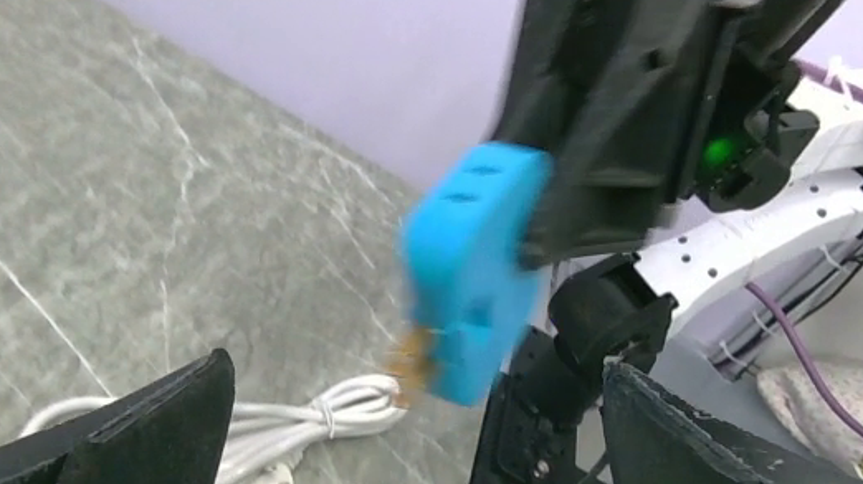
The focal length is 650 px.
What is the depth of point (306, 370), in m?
0.472
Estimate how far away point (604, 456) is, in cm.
55.3
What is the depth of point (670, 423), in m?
0.105
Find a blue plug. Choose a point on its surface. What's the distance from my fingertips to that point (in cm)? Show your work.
Where the fingertips would meet: pixel (416, 373), depth ~ 14.9 cm
Blue plug: pixel (462, 238), depth ~ 15.2 cm
Ahead = object depth - fingertip depth = 15.2 - 14.9 = 0.3 cm
Right of the fingertips ~ 1.0 cm
Down from the fingertips ~ -3.1 cm
Distance = sqrt(ahead**2 + right**2 + down**2) = sqrt(0.3**2 + 1.0**2 + (-3.1)**2) = 3.3 cm
